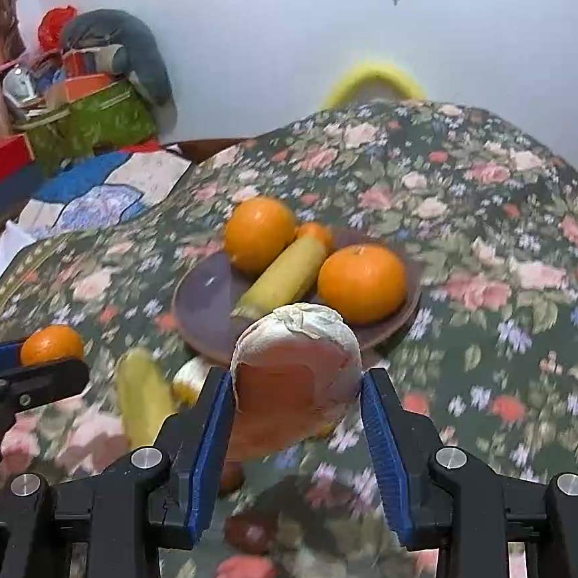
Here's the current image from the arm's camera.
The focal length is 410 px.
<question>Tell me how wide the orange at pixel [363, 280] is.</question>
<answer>61 mm or so.</answer>
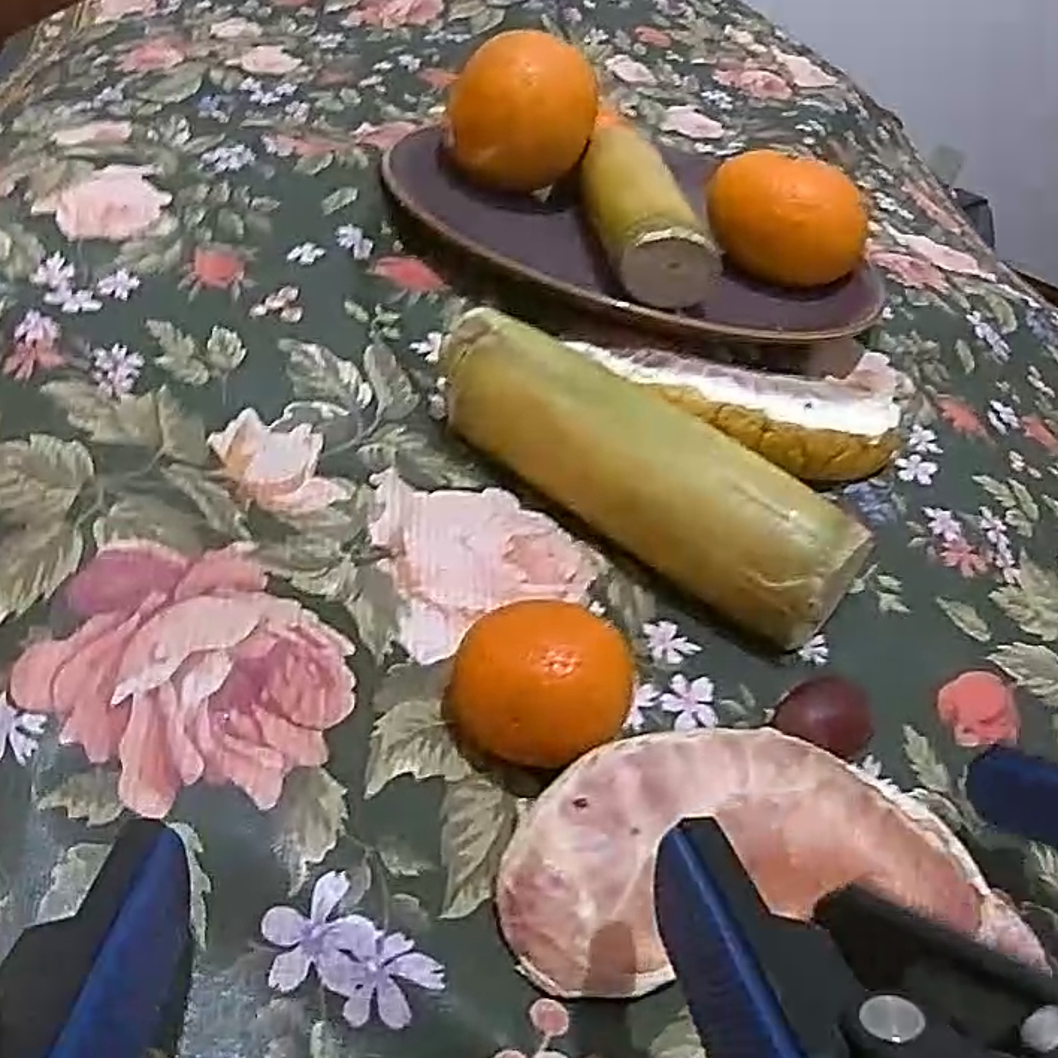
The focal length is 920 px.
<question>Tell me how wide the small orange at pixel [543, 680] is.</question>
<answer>33 mm or so.</answer>
